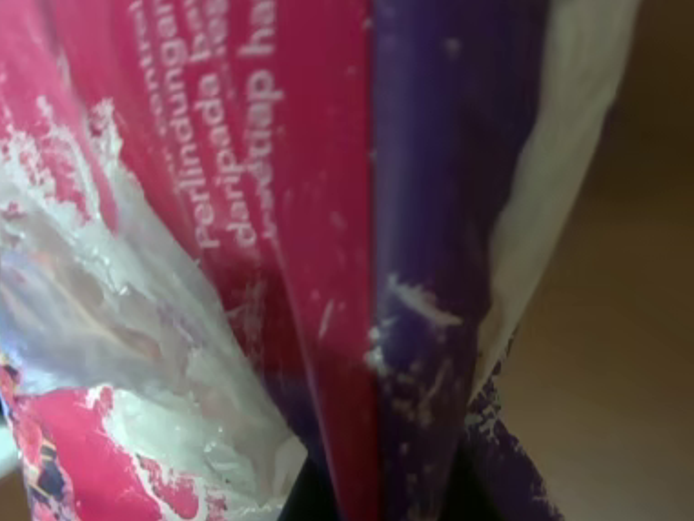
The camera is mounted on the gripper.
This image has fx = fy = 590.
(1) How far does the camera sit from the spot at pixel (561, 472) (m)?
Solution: It's about 0.210 m away.
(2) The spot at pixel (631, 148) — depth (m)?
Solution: I'd say 0.205 m.
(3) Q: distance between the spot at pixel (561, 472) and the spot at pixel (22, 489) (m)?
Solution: About 0.267 m, straight-line.
